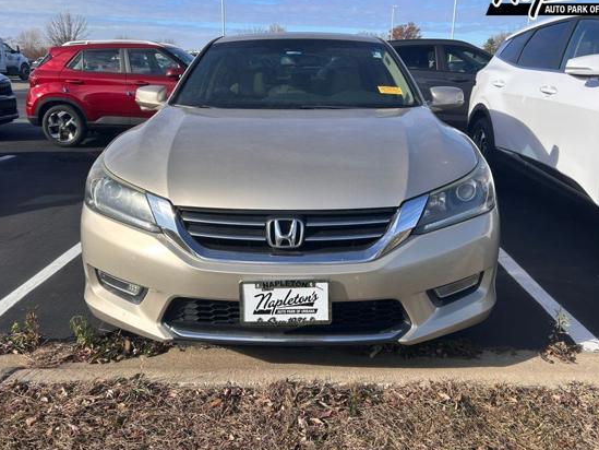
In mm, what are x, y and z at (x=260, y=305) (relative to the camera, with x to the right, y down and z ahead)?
(-157, 320, 2217)

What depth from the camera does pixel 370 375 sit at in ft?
8.40

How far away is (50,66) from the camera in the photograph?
8.95m

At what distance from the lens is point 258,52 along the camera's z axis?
3771 mm

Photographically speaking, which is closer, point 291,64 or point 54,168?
point 291,64

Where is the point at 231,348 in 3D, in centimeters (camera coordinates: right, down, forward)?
(-34, 63, 282)

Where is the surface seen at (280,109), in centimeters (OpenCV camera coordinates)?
(-11, -67, 322)

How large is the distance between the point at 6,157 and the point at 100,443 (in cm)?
713

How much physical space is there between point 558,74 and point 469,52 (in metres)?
5.71

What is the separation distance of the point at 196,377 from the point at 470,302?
128 centimetres

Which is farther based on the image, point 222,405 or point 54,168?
point 54,168

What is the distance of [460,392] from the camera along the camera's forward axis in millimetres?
2423

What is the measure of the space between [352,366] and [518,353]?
2.85 feet

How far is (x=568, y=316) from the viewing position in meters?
3.24

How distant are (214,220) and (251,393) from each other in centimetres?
79

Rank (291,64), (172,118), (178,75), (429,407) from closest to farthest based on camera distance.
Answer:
1. (429,407)
2. (172,118)
3. (291,64)
4. (178,75)

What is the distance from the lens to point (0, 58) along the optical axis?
29498 mm

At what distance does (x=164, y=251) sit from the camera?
226 centimetres

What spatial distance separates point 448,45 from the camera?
9702mm

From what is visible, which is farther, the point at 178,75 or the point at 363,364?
the point at 178,75

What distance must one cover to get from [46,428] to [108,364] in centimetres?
50

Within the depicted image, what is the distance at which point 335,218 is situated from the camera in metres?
2.24

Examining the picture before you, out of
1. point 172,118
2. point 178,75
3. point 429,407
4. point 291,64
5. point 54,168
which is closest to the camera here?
point 429,407
